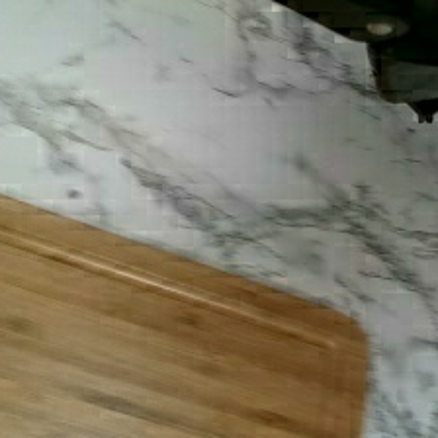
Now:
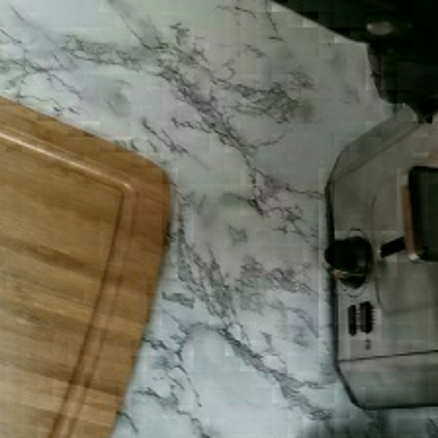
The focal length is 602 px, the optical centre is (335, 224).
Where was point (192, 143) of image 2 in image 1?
[379, 292]
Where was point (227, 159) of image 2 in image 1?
[411, 304]
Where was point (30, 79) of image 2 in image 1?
[241, 249]
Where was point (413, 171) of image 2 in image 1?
out of view
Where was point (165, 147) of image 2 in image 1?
[356, 299]
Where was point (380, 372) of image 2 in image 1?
out of view
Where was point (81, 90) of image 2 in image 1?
[283, 254]
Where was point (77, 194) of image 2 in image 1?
[290, 356]
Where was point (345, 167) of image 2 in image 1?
out of view
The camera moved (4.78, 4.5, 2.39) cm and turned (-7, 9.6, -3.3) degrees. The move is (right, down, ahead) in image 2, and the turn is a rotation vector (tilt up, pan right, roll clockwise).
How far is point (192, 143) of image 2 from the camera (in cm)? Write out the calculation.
In image 1: (379, 292)
Lens distortion: small
Without the rotation = (379, 292) rotated by (7, -9.6, 3.3) degrees = (276, 218)
Shift in x = 276 − 192 = 84 px
Pixels from centre = 276 − 335 = -59 px
Depth = (focal length × move right − pixels from centre × move ahead) / shift = (602 × 4.78 − (-59) × 2.39) / 84 = (2877.56 − (-141.01)) / 84 = 3018.57 / 84 = 35.9 cm
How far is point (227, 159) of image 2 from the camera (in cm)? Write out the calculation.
In image 1: (411, 304)
Lens distortion: small
Without the rotation = (411, 304) rotated by (7, -9.6, 3.3) degrees = (307, 231)
Shift in x = 307 − 227 = 80 px
Pixels from centre = 307 − 335 = -28 px
Depth = (focal length × move right − pixels from centre × move ahead) / shift = (602 × 4.78 − (-28) × 2.39) / 80 = (2877.56 − (-66.92)) / 80 = 2944.48 / 80 = 36.8 cm
